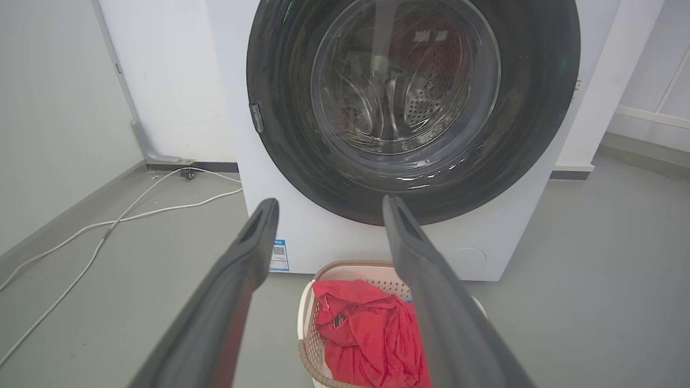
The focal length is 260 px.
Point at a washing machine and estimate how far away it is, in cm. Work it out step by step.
Location: (401, 97)
Edge pixels: (233, 140), (564, 140)
Size in the image = 564 − 233 = 331 px
True size ≈ 59.7 cm
Distance from the camera = focal length × true size ÷ size in the image = 260 × 59.7 ÷ 331 = 46.9 cm
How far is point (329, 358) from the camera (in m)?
0.485
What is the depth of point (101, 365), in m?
0.510
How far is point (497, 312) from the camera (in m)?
0.611
